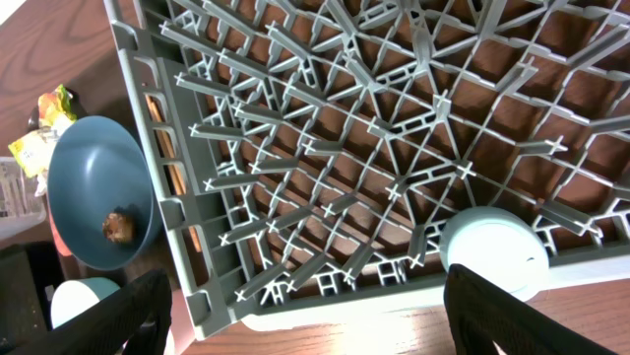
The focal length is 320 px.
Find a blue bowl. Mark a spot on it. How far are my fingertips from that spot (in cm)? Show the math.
Where the fingertips would meet: at (311, 293), depth ≈ 9.5 cm
Blue bowl: at (99, 178), depth ≈ 47.5 cm
Ahead = object depth - fingertip depth = 47.5 - 9.5 = 38.0 cm
Right of the fingertips ≈ -31.7 cm
Down from the fingertips ≈ -3.0 cm
Total distance = √(ahead² + right² + down²) = √(38.0² + (-31.7)² + (-3.0)²) = 49.6 cm
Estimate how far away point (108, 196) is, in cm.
47.2
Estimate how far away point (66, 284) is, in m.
0.45
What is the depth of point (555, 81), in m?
0.26
